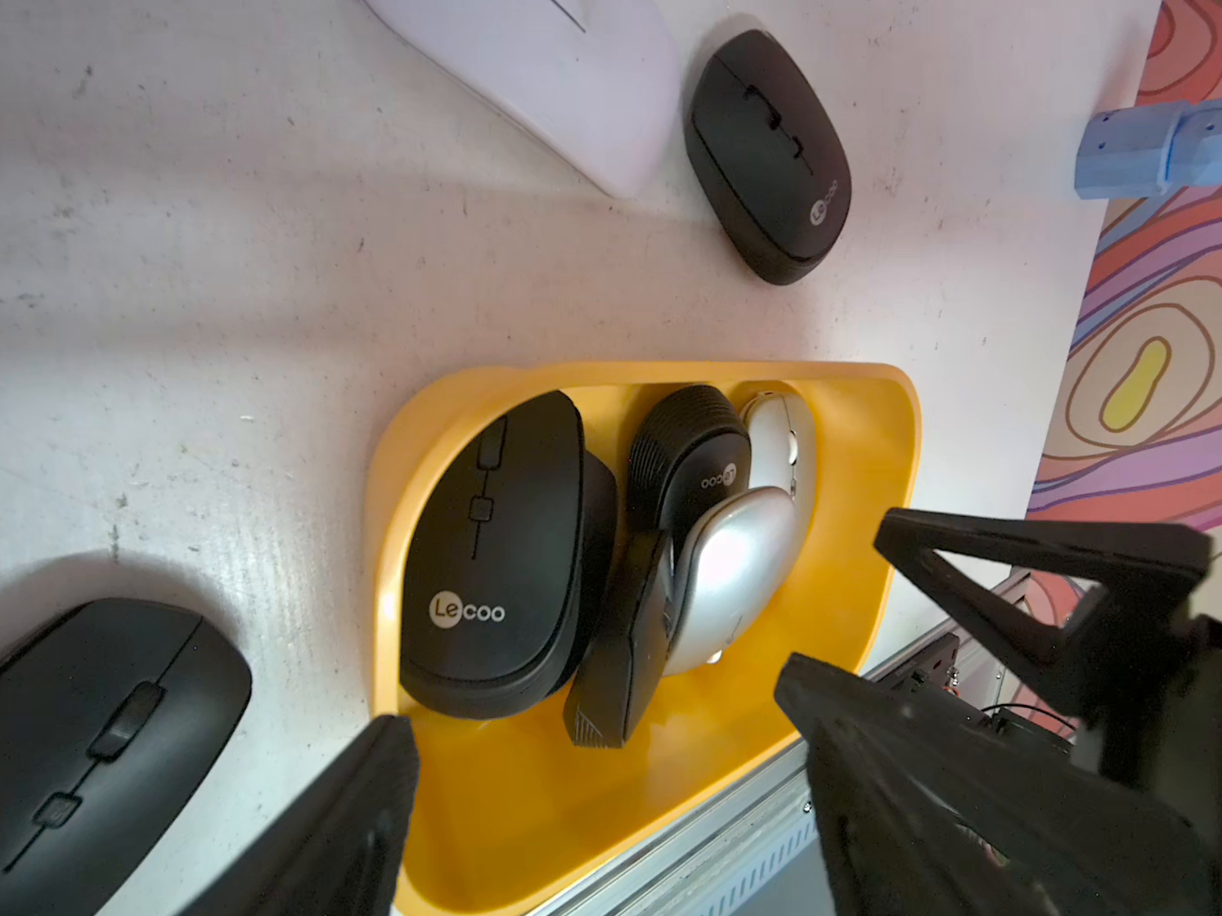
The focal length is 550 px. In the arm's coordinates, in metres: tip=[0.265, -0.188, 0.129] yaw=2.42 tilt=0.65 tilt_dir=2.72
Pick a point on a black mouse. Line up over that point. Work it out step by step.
Black mouse: pixel (15, 764)
Going straight down, the gripper lands at: (455, 574)
Offset right in the image ≈ -0.095 m
Offset up in the image ≈ -0.024 m
Image right, in the arm's axes = (cos(yaw), sin(yaw)) = (cos(2.42), sin(2.42)) = (-0.751, 0.661)
Image up, in the arm's axes = (-sin(yaw), cos(yaw)) = (-0.661, -0.751)
Move = offset right × image right + offset up × image up = -0.095 × (-0.751, 0.661) + (-0.024) × (-0.661, -0.751) = (0.087, -0.045) m
Target = tip + move = (0.265, -0.188) + (0.087, -0.045) = (0.352, -0.233) m
Length of the move = √(0.087² + (-0.045)²) = 0.098 m
Lined up before moving (within 0.02 m)? 0.098 ≥ 0.02, so no
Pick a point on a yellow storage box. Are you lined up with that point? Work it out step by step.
Yellow storage box: pixel (542, 806)
Going straight down, the gripper lands at: (455, 574)
Offset right in the image ≈ 0.027 m
Offset up in the image ≈ -0.104 m
Image right, in the arm's axes = (cos(yaw), sin(yaw)) = (cos(2.42), sin(2.42)) = (-0.751, 0.661)
Image up, in the arm's axes = (-sin(yaw), cos(yaw)) = (-0.661, -0.751)
Move = offset right × image right + offset up × image up = 0.027 × (-0.751, 0.661) + (-0.104) × (-0.661, -0.751) = (0.048, 0.096) m
Target = tip + move = (0.265, -0.188) + (0.048, 0.096) = (0.313, -0.092) m
Length of the move = √(0.048² + 0.096²) = 0.107 m
Lined up (within 0.02 m)? 0.107 ≥ 0.02, so no
